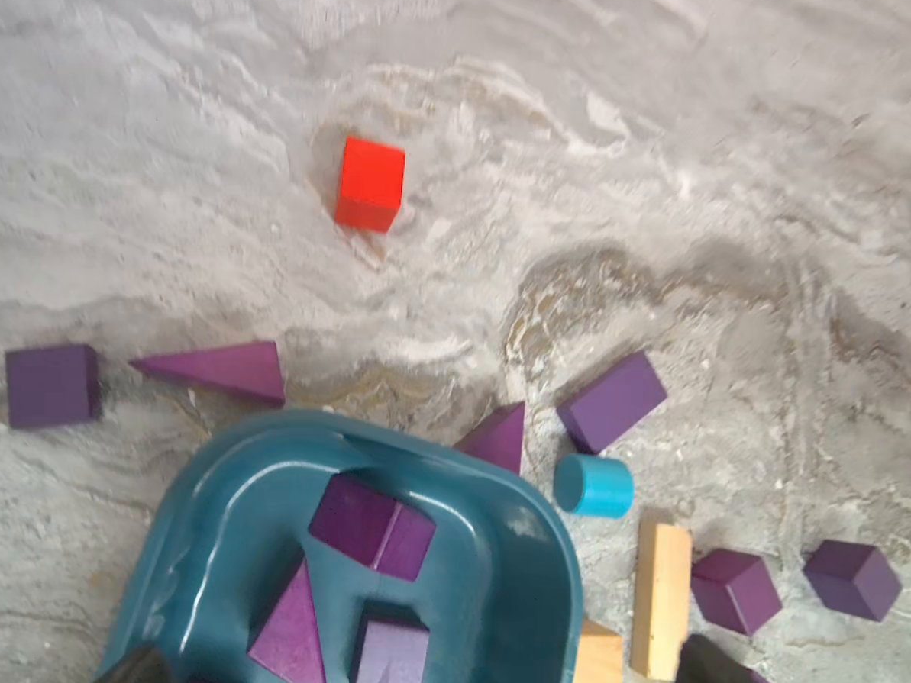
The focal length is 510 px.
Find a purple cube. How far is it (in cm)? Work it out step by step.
Location: (855, 581)
Endpoints: (843, 612), (862, 544)
Size in pixels = √((862 - 843)² + (612 - 544)²) = 71 px
Physical size ≈ 3.9 cm
Distance = focal length · physical size / size in pixels = 510 · 3.9 / 71 = 28.0 cm
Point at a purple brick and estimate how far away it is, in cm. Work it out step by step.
Location: (621, 397)
Endpoints: (595, 380), (630, 427)
Size in pixels = √((630 - 595)² + (427 - 380)²) = 59 px
Physical size ≈ 3.2 cm
Distance = focal length · physical size / size in pixels = 510 · 3.2 / 59 = 27.7 cm
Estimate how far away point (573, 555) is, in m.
0.204
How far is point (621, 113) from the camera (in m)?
0.326
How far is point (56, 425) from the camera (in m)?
0.212
